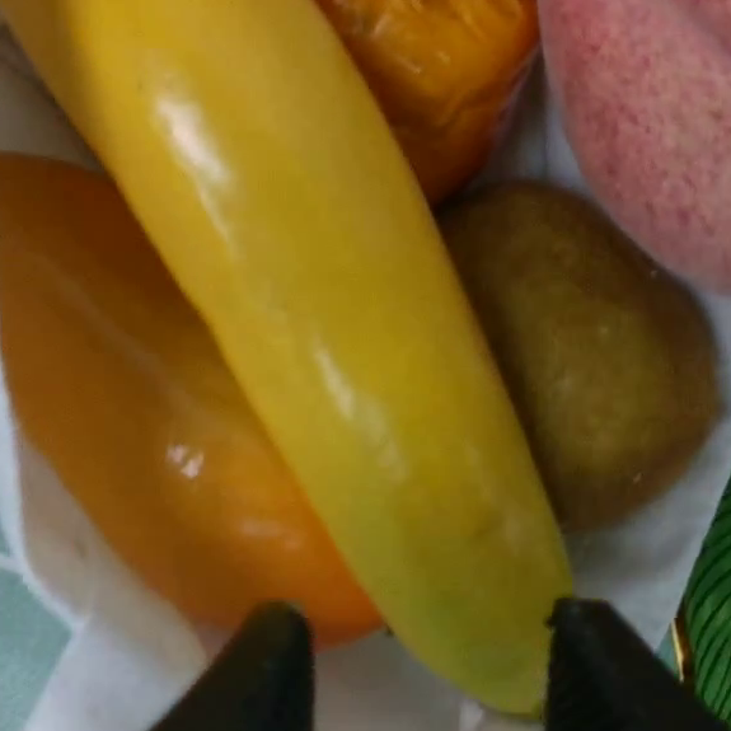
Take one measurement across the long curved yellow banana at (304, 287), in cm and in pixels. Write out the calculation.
Real size ≈ 3.6 cm
Edge pixels: (218, 342), (428, 210)
Size in the image = √((428 − 218)² + (342 − 210)²) = 248 px
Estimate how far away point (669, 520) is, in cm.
21.1
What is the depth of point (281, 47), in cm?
15.6
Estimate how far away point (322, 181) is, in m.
0.155
